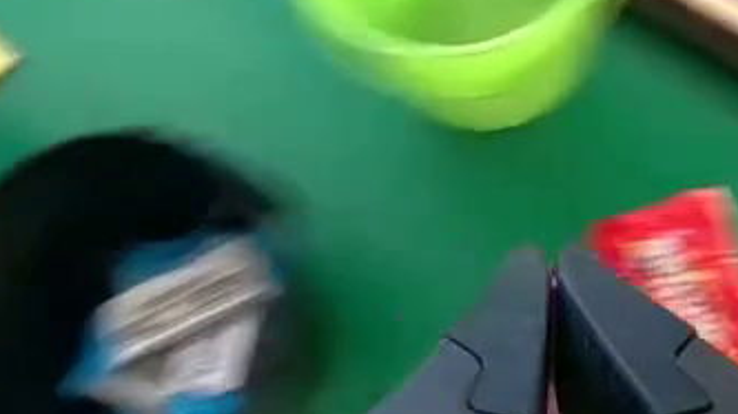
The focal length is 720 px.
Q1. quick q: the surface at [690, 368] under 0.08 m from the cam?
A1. Yes

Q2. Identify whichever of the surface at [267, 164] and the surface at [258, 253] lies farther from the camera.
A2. The surface at [267, 164] is more distant.

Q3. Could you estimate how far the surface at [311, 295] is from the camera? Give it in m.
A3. I'd estimate 0.386 m.

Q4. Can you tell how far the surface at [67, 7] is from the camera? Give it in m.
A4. Somewhere near 0.492 m.

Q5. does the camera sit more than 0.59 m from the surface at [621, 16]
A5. No

